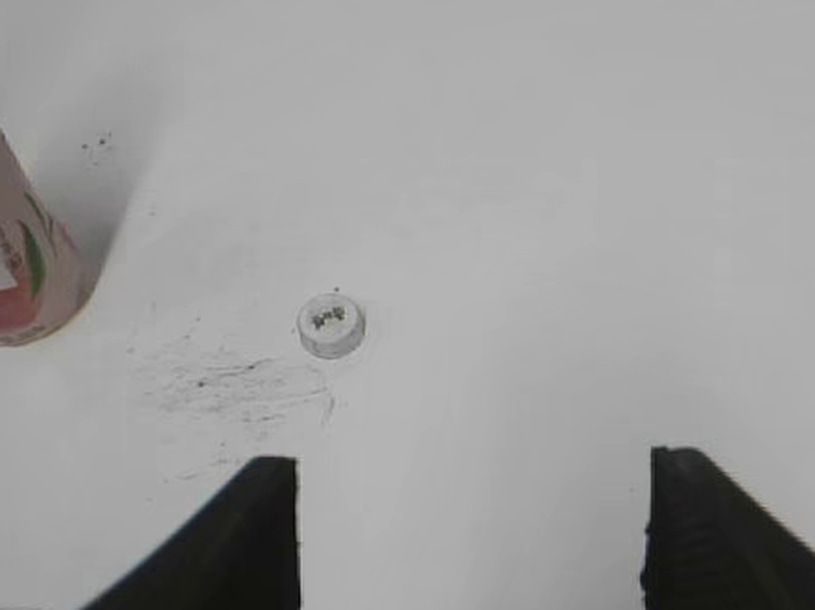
The forward distance from the fingertips along the gripper's axis to the white cap at (x=330, y=323) is 28.7 centimetres.
With respect to the fingers, the white cap at (x=330, y=323) is located on the left.
